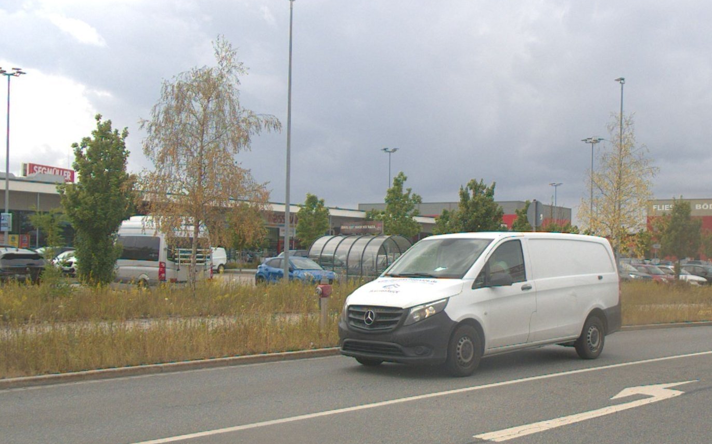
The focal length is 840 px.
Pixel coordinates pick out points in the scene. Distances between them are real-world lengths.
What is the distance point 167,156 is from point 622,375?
1294 cm

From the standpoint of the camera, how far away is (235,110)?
20.8m

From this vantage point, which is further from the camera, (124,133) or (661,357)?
(124,133)

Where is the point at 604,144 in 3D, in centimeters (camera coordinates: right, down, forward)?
(981, -295, 3263)

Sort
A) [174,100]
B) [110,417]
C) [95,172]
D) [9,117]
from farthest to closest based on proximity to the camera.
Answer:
[9,117], [95,172], [174,100], [110,417]

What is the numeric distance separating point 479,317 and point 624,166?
23910mm

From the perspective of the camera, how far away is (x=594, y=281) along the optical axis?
12843mm

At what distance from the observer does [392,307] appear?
11.4m

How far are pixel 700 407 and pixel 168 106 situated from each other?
52.2ft

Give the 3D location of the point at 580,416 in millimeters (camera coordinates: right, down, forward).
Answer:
(2106, 1743, 7722)

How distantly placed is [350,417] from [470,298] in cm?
354

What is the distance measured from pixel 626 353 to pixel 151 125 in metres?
12.6

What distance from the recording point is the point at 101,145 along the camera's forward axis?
24.9 m

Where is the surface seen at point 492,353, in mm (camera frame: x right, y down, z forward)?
(1832, 1681, 11145)

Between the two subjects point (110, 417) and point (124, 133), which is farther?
point (124, 133)

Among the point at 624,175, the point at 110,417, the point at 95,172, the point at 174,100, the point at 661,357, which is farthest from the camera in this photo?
the point at 624,175

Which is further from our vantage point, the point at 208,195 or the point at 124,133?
the point at 124,133

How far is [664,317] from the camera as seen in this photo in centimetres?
2072

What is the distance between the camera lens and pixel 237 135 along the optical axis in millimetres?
20631

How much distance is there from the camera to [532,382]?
32.7ft

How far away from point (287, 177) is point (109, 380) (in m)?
20.5

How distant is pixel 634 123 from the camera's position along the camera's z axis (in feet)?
108

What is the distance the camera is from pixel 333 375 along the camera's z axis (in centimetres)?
1064
